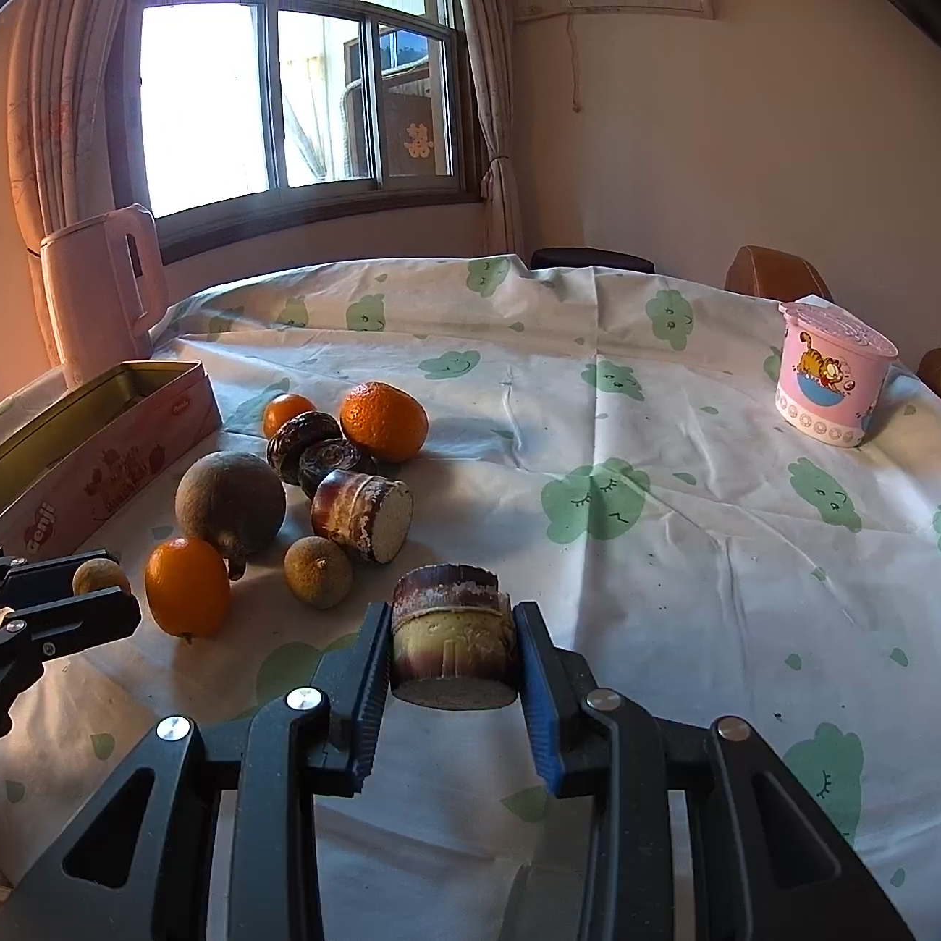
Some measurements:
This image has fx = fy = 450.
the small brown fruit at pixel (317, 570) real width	27 mm.
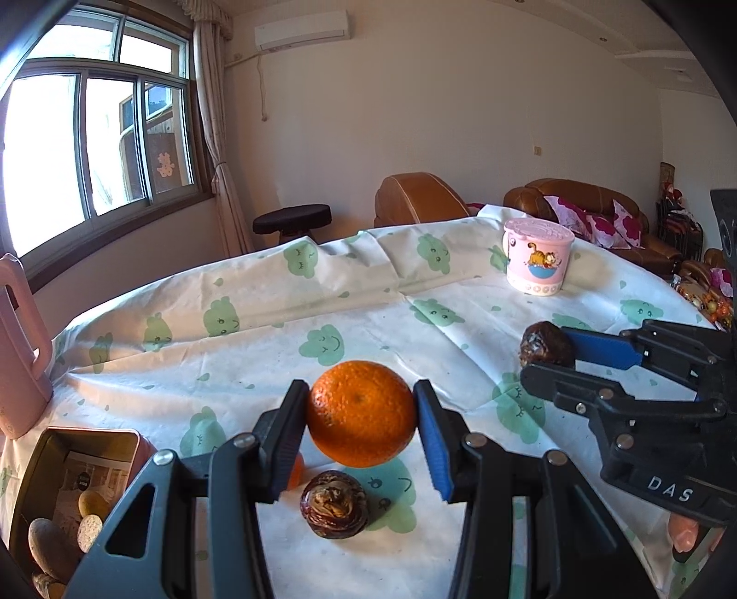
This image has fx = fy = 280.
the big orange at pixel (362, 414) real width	42 mm.
